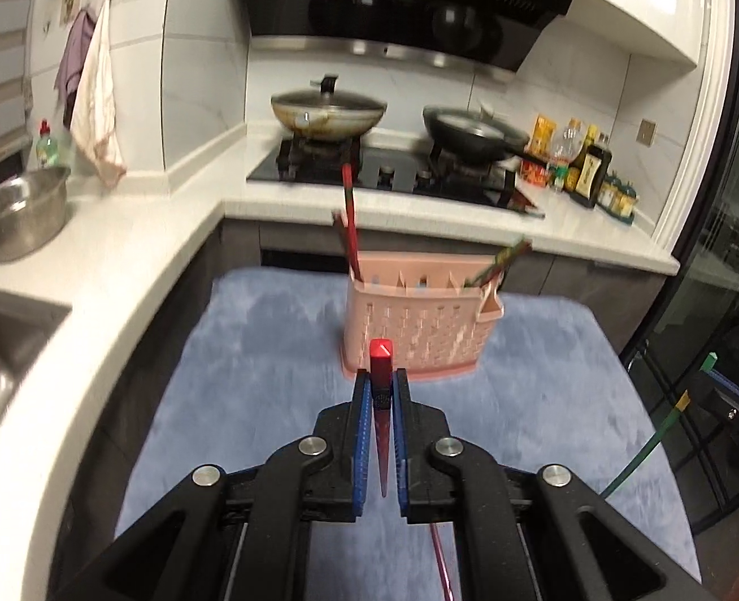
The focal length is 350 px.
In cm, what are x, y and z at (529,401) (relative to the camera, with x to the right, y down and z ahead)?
(21.7, 13.9, 42.5)

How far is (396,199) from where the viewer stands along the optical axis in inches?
29.88

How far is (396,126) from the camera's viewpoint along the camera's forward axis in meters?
1.122

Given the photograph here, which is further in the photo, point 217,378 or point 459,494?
point 217,378

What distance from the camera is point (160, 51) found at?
0.460m

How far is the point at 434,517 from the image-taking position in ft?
0.215

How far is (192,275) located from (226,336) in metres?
0.216

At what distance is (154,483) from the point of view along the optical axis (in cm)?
27.7

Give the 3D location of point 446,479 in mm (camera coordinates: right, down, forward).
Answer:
(17, 41, 71)

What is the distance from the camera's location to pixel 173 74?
536 millimetres

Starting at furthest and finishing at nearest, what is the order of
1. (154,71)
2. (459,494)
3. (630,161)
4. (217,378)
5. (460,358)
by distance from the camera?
(630,161), (154,71), (460,358), (217,378), (459,494)

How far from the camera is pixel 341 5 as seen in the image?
74.3cm

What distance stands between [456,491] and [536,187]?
121.5 cm

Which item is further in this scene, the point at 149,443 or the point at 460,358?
the point at 460,358

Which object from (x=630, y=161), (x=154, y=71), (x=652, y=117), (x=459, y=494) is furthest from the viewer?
(x=630, y=161)

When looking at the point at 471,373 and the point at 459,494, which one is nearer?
the point at 459,494

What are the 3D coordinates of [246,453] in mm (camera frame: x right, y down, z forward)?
(-133, 164, 330)

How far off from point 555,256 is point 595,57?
928mm

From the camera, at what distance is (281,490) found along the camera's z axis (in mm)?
63

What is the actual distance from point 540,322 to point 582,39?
3.851ft

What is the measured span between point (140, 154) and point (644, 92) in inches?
64.87

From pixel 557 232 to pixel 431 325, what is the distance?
585 mm

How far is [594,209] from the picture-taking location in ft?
3.301
